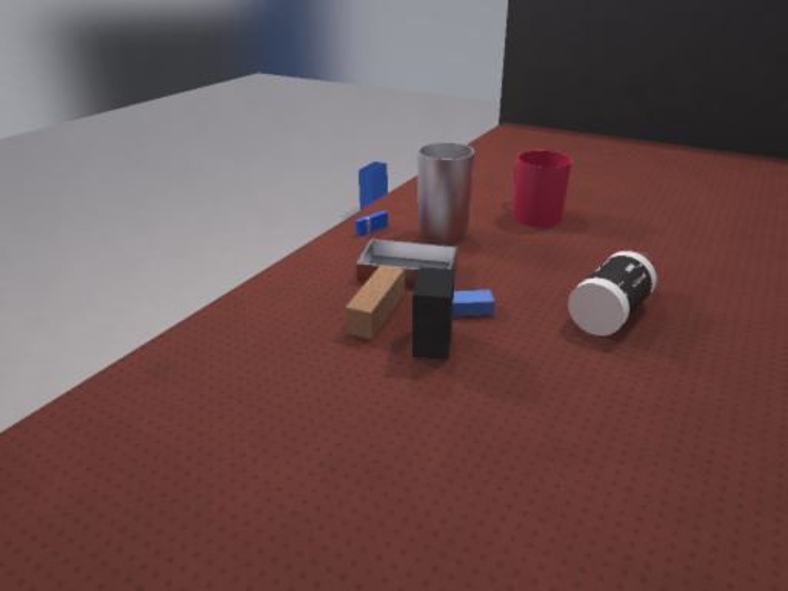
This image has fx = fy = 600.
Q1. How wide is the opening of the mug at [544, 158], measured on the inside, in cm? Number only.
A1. 8.0

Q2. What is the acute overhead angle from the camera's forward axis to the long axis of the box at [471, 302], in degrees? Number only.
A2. 87

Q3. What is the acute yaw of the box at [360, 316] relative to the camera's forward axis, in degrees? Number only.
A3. 21

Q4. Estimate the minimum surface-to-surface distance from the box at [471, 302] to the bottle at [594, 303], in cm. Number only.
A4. 8.4

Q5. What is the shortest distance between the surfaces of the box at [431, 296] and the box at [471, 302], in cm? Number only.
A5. 2.4

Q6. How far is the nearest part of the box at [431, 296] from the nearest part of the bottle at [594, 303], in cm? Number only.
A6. 13.3

